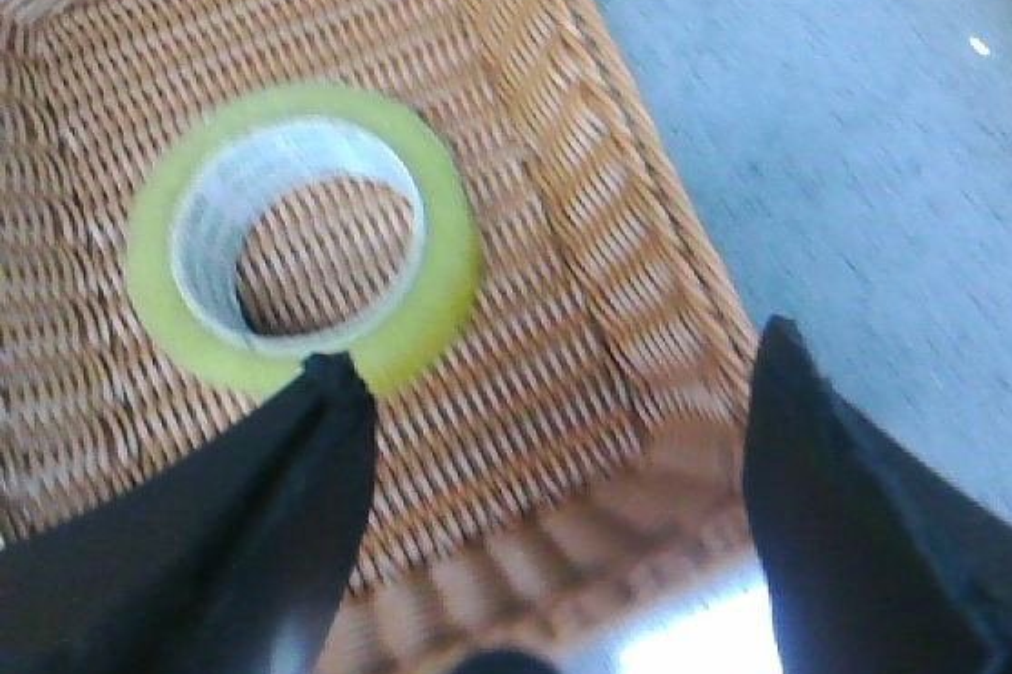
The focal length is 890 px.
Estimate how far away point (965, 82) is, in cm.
38.2
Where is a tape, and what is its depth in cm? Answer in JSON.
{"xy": [277, 140], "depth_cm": 30.5}
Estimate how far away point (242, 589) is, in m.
0.08
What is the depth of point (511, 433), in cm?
32.5
